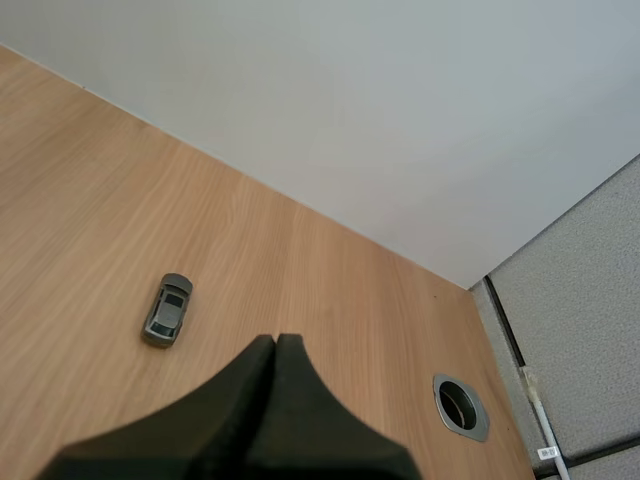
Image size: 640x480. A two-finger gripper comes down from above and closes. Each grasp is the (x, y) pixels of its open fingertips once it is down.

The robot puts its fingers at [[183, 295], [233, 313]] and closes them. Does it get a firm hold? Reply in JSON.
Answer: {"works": false, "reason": "finger_hits_object"}

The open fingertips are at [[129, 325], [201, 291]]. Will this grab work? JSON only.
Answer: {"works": false, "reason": "slips"}

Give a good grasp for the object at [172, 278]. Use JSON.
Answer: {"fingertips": [[138, 300], [194, 319]]}

